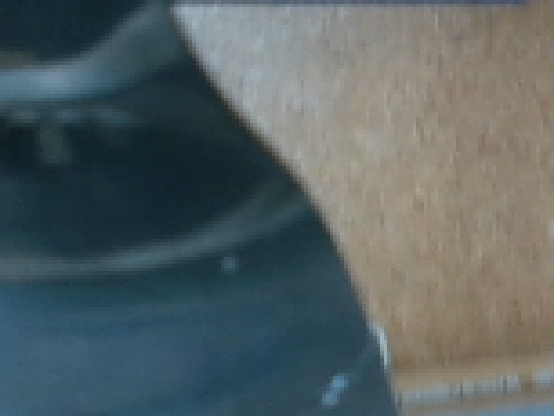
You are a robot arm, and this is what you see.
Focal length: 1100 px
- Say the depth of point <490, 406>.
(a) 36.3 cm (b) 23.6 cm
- b
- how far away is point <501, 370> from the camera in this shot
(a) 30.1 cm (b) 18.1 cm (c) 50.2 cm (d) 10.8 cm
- a
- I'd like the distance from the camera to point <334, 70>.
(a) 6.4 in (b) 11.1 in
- b
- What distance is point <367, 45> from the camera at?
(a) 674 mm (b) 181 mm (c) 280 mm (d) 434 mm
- c
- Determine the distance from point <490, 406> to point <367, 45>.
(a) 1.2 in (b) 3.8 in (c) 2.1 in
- b
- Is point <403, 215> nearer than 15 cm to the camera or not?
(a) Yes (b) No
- b
